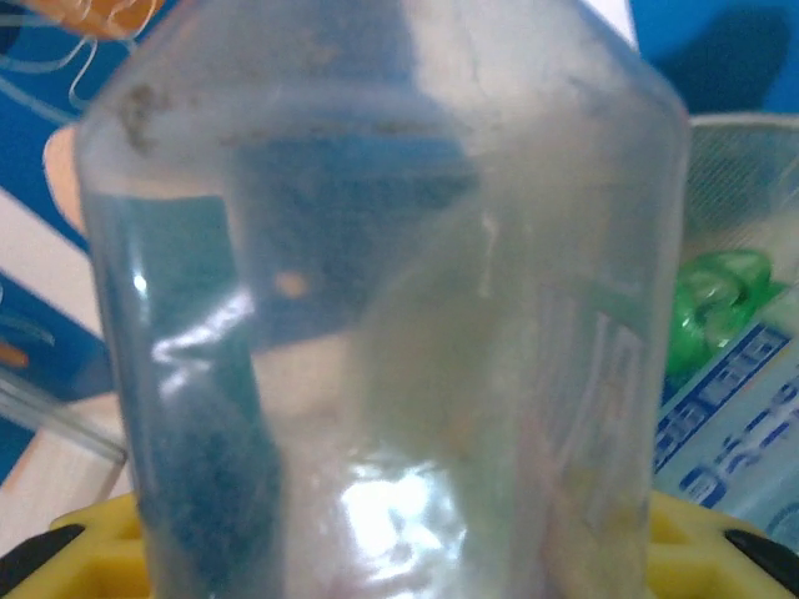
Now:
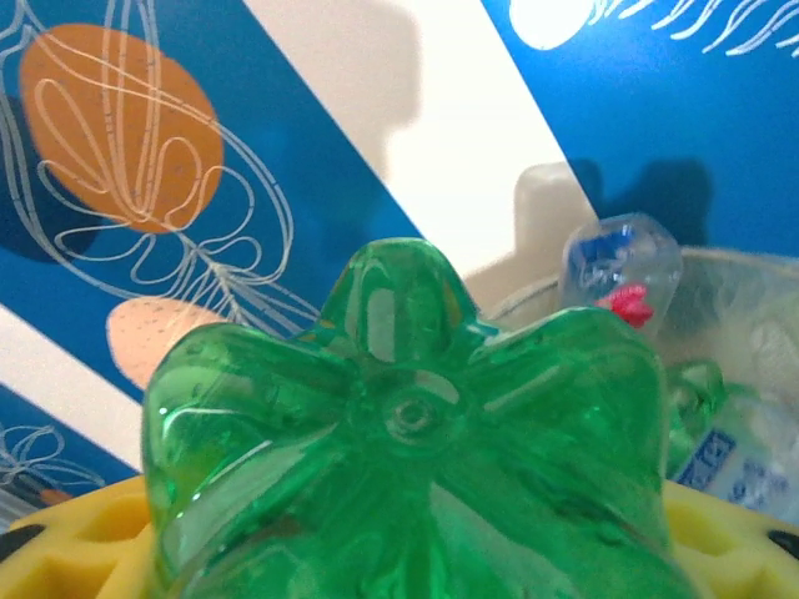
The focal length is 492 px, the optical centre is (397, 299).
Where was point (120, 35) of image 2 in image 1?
out of view
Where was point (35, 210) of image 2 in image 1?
out of view
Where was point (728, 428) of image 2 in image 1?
[784, 323]
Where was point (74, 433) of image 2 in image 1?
[18, 286]
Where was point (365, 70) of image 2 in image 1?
out of view
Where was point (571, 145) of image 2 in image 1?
out of view
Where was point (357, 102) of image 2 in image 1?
out of view
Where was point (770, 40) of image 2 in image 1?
out of view
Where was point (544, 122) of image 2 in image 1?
out of view
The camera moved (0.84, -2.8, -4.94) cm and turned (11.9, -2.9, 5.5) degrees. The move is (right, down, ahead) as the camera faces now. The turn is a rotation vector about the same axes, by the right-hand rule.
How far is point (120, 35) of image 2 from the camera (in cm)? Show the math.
Same point in image 1: out of view, so can't triangulate
Estimated depth ≈ 33.5 cm
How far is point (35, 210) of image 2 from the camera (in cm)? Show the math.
Same point in image 1: out of view, so can't triangulate
Estimated depth ≈ 42.7 cm
